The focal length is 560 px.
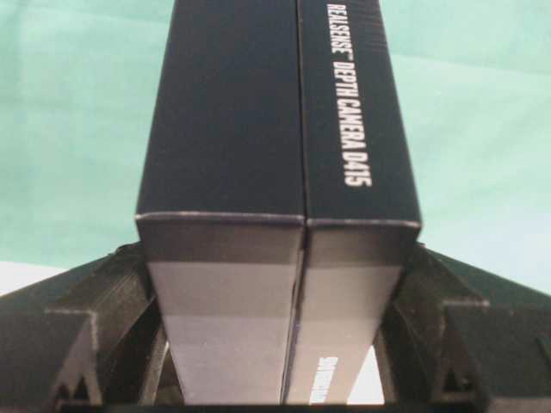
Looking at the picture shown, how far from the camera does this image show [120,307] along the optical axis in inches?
4.36

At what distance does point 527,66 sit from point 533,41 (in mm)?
18

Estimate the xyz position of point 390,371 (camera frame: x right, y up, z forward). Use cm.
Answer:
(2.6, -3.5, 12.5)

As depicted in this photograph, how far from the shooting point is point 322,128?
0.106 metres

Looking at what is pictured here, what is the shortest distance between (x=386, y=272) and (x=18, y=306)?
66 mm

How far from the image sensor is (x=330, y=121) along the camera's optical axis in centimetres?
10.8

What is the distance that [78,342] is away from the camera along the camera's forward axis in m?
0.092

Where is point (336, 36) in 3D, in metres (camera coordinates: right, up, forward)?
(0.014, 0.040, 0.124)

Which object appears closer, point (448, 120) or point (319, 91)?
point (319, 91)

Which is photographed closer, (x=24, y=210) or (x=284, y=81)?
(x=284, y=81)

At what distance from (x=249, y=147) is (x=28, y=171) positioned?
1.353 ft

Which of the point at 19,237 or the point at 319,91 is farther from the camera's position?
the point at 19,237

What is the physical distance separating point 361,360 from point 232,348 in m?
0.032

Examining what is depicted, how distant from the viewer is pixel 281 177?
3.83 inches

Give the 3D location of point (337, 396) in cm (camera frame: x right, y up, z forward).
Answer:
(1.8, -4.9, 15.1)

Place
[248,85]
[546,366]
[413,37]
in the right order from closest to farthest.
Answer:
[546,366] < [248,85] < [413,37]

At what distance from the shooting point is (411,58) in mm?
414

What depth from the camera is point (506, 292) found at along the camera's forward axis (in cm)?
9.7

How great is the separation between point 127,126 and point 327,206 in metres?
0.380

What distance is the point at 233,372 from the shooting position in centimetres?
14.4

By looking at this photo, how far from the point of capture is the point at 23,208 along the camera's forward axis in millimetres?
478

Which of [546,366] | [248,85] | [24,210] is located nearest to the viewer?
[546,366]

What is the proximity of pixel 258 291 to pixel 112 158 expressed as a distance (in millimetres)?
375
